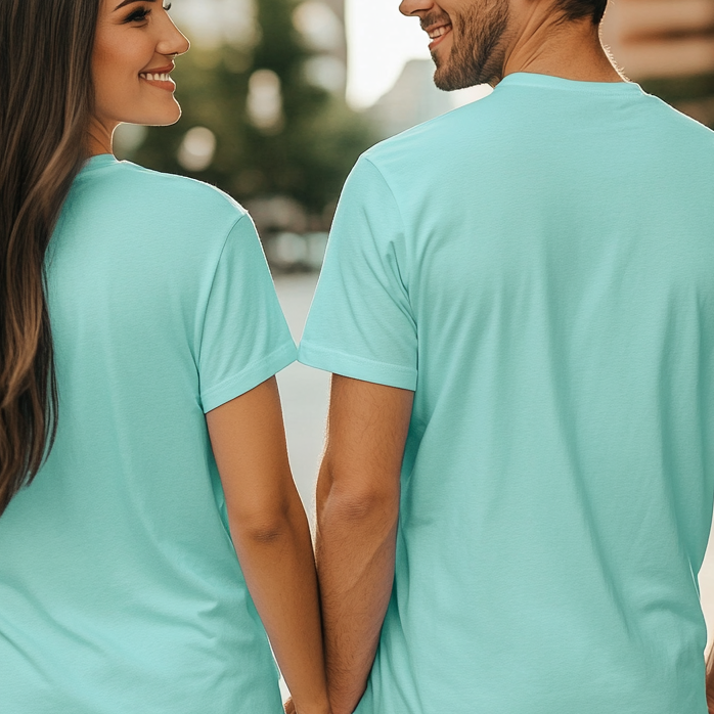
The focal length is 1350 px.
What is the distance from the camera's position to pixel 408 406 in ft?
6.44

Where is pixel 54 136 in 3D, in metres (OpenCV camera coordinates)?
(-0.43, -0.31, 1.89)

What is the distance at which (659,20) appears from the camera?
64.9m

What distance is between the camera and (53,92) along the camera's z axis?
1893 mm

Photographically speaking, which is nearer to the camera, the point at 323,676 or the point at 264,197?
the point at 323,676

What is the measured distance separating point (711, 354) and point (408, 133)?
21.7 inches

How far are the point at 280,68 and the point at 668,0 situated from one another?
2288 centimetres

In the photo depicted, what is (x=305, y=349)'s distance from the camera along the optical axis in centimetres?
200

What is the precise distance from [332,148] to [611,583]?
174 feet

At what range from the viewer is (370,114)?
235 ft

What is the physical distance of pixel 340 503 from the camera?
1981mm

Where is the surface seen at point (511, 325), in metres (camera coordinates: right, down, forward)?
(0.22, -0.04, 1.91)

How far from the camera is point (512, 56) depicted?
6.74ft

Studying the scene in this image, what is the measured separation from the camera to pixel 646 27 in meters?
65.8

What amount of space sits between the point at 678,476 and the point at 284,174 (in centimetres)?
5186

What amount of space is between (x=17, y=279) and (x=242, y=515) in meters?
0.46

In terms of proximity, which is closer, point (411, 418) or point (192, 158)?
point (411, 418)

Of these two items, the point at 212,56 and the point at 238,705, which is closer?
the point at 238,705

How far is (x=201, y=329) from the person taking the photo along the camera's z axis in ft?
6.25

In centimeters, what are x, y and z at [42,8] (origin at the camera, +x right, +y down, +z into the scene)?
(-45, -50, 191)

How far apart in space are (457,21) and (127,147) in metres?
52.8
